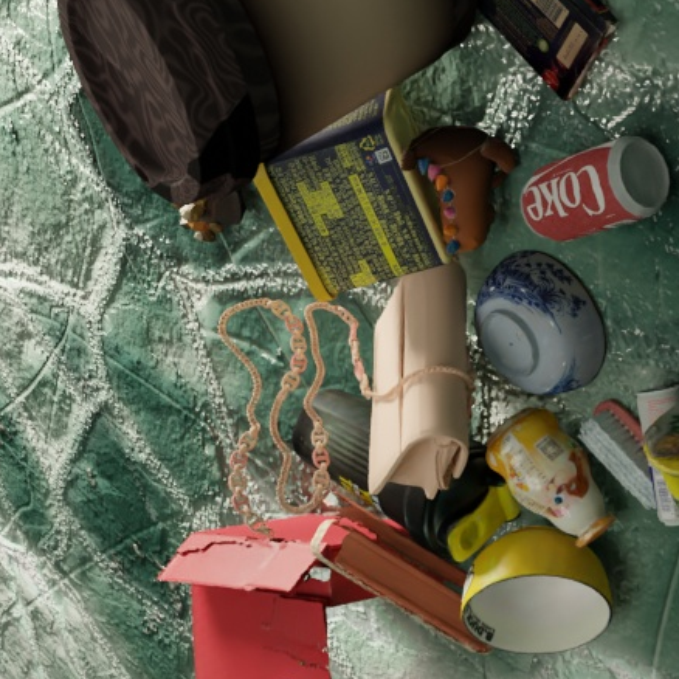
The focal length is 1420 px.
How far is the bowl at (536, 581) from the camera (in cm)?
111.4
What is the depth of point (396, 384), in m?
0.978
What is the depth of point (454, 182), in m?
0.956
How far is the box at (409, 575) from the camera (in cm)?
116.8
